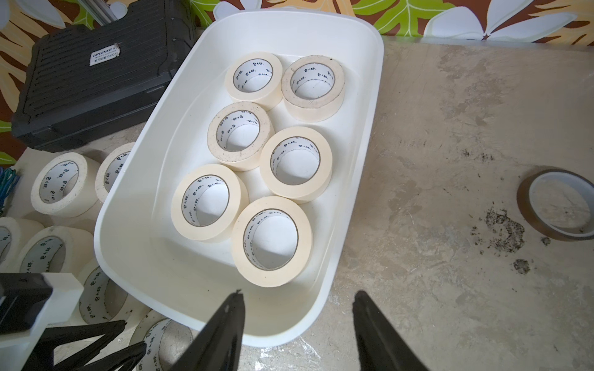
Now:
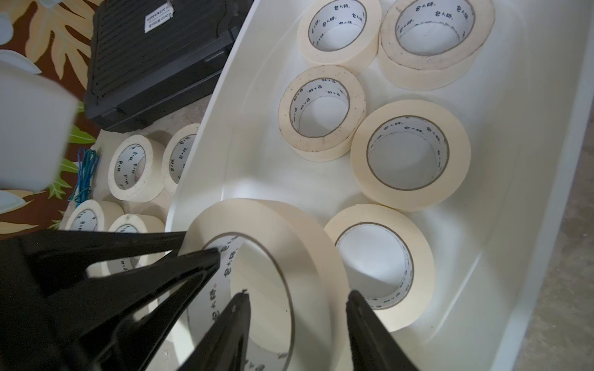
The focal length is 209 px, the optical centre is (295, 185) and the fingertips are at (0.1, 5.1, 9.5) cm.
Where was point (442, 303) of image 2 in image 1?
[319, 263]
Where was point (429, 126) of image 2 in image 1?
[310, 143]
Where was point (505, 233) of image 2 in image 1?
[342, 204]
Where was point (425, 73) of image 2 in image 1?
[307, 110]
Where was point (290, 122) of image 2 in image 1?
[216, 141]
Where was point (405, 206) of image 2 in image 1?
[294, 195]
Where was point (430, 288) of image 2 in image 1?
[308, 250]
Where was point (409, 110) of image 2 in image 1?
[298, 133]
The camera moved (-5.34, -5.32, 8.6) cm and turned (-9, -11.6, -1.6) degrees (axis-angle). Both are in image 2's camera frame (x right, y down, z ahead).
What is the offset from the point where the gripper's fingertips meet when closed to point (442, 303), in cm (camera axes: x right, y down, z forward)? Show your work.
In image 1: (319, 263)
Lens distortion: small
Without the rotation = (319, 263) rotated by (9, 11.6, 1.6) degrees = (360, 231)
Shift in x = 360 − 442 = -82 px
Pixels from centre = 360 − 295 = 65 px
Depth = (focal length × move right − pixels from centre × move ahead) / shift = (209 × (-5.34) − 65 × 8.6) / (-82) = (-1116.06 − 559) / (-82) = -1675.06 / (-82) = 20.4 cm
Right of the camera ≈ 14.4 cm
Down from the camera ≈ 10.8 cm
Offset = (right, down, depth) − fingertips = (14.4, 10.8, 20.4) − (0.1, 5.1, 9.5) = (14.3, 5.7, 10.9) cm
Between the fingers? no
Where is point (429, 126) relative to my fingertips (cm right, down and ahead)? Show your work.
In image 1: (310, 143)
Lens distortion: small
Without the rotation = (310, 143) rotated by (9, 11.6, 1.6) degrees = (357, 106)
Shift in x = 357 − 429 = -72 px
Pixels from centre = 357 − 295 = 62 px
Depth = (focal length × move right − pixels from centre × move ahead) / shift = (209 × (-5.34) − 62 × 8.6) / (-72) = (-1116.06 − 533.2) / (-72) = -1649.26 / (-72) = 22.9 cm
Right of the camera ≈ 14.7 cm
Down from the camera ≈ -6.0 cm
Offset = (right, down, depth) − fingertips = (14.7, -6.0, 22.9) − (0.1, 5.1, 9.5) = (14.6, -11.1, 13.4) cm
Between the fingers? no
